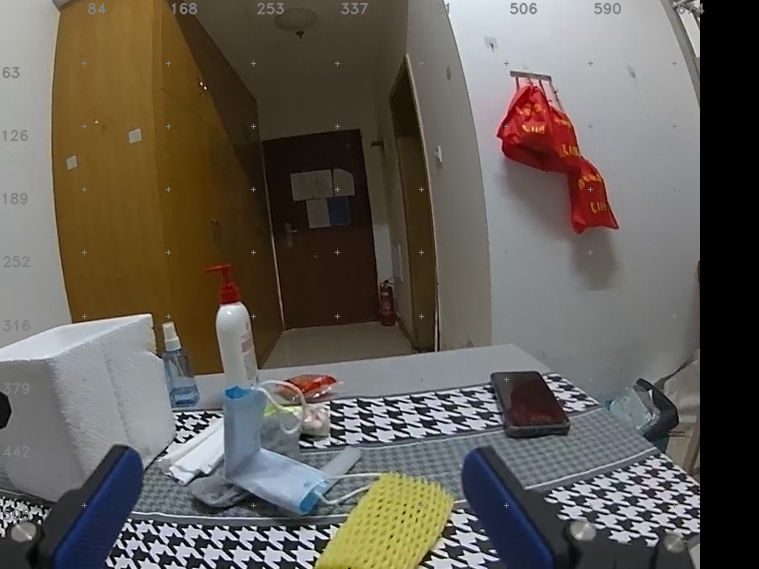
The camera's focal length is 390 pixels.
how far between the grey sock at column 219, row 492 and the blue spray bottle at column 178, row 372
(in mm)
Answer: 273 millimeters
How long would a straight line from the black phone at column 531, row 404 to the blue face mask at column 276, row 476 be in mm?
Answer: 305 millimeters
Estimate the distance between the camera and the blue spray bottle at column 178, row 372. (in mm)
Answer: 518 millimeters
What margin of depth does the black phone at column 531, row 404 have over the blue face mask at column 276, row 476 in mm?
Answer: 119 millimeters
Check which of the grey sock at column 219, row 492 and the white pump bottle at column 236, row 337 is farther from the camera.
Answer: the white pump bottle
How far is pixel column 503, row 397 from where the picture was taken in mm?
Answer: 439 millimeters
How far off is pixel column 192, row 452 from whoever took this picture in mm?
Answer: 364 millimeters
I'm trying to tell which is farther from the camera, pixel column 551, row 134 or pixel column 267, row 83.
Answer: pixel column 267, row 83
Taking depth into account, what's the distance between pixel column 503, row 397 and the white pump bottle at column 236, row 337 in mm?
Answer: 350 millimeters
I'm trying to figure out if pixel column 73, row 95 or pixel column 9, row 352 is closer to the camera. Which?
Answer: pixel column 9, row 352
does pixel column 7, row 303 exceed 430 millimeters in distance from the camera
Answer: yes
